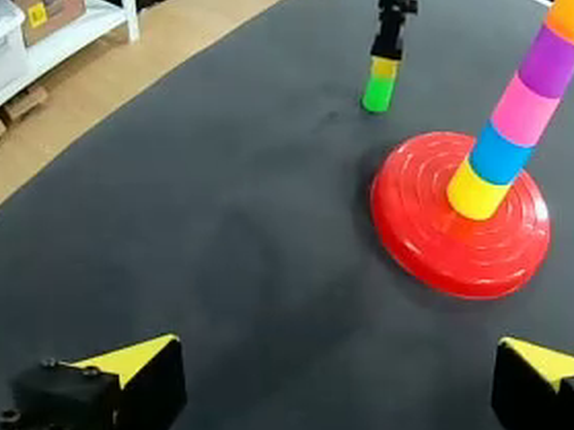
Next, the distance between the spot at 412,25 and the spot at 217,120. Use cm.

about 35.2cm

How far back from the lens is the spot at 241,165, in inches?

about 15.5in

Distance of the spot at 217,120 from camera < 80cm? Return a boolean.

true

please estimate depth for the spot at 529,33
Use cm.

about 62.7cm

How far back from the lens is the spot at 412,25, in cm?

about 58.1cm

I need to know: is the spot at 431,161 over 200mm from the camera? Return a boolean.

true

